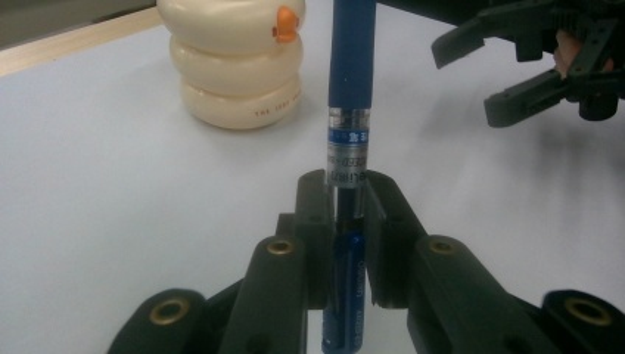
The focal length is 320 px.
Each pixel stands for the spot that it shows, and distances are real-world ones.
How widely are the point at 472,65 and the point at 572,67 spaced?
8.39 inches

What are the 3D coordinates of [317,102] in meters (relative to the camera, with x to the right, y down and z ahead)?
(0.006, -0.069, 0.297)

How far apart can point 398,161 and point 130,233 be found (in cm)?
19.3

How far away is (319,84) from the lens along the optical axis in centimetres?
31.9

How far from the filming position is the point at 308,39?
1.270ft

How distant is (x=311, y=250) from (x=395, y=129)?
0.745 feet

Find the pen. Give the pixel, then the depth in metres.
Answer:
(350,89), 0.080 metres

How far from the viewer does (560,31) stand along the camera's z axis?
0.742 feet

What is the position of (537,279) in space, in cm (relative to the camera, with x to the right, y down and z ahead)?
(13.7, 6.2, 19.2)

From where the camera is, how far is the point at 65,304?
15.9 cm

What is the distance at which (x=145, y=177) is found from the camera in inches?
8.61

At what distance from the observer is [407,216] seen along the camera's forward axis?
75 mm

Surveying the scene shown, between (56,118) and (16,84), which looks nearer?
(56,118)

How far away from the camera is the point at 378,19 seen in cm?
44.5

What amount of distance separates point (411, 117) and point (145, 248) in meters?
0.239

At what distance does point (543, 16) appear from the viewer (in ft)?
0.734

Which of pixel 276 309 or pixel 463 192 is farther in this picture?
pixel 463 192

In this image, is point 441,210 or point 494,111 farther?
point 441,210
